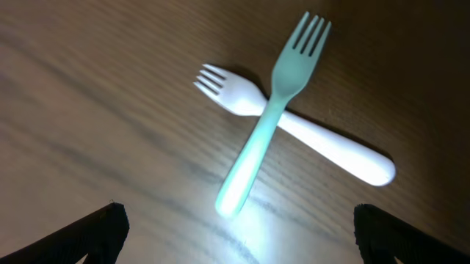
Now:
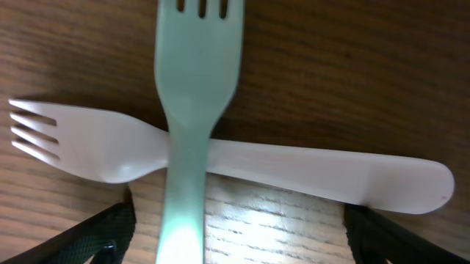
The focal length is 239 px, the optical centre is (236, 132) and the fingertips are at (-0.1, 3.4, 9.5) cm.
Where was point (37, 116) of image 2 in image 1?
[216, 74]
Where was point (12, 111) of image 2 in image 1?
[204, 69]
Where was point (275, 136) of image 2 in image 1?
[315, 116]
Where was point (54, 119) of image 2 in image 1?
[225, 77]
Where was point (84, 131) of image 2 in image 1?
[235, 85]
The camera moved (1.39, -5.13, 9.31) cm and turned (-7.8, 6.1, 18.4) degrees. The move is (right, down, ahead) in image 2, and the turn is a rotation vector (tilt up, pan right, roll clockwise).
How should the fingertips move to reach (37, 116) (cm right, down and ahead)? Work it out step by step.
Same point in image 1: (216, 74)
Lens distortion: small
Without the rotation = (216, 74) rotated by (7.8, -6.1, -18.4) degrees = (165, 51)
Parallax in x = 165 − 37 = 128 px
Pixels from centre = 165 − 236 = -71 px
Depth = (focal length × move right − pixels from centre × move ahead) ÷ parallax = (239 × 1.39 − (-71) × 9.31) ÷ 128 = (332.21 − (-661.01)) ÷ 128 = 993.22 ÷ 128 = 7.8 cm
Right of the camera = (x − centre x) × depth ÷ focal length = (37 − 236) × 7.8 ÷ 239 = -6.5 cm
Down from the camera = (y − centre y) × depth ÷ focal length = (116 − 132) × 7.8 ÷ 239 = -0.5 cm
From the fingertips = (right, down, depth) − fingertips = (-6.5, -0.5, 7.8) − (-0.1, 3.4, 9.5) = (-6.4, -3.9, -1.7) cm
If I closed now, would that point be between the fingertips? no
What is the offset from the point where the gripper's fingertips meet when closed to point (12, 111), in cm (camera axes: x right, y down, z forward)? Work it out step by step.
Same point in image 1: (204, 69)
Lens distortion: small
Without the rotation = (204, 69) rotated by (7.8, -6.1, -18.4) degrees = (151, 50)
Parallax in x = 151 − 12 = 139 px
Pixels from centre = 151 − 236 = -85 px
Depth = (focal length × move right − pixels from centre × move ahead) ÷ parallax = (239 × 1.39 − (-85) × 9.31) ÷ 139 = (332.21 − (-791.35)) ÷ 139 = 1123.56 ÷ 139 = 8.1 cm
Right of the camera = (x − centre x) × depth ÷ focal length = (12 − 236) × 8.1 ÷ 239 = -7.6 cm
Down from the camera = (y − centre y) × depth ÷ focal length = (111 − 132) × 8.1 ÷ 239 = -0.7 cm
From the fingertips = (right, down, depth) − fingertips = (-7.6, -0.7, 8.1) − (-0.1, 3.4, 9.5) = (-7.5, -4.1, -1.4) cm
If I closed now, would that point be between the fingertips? no
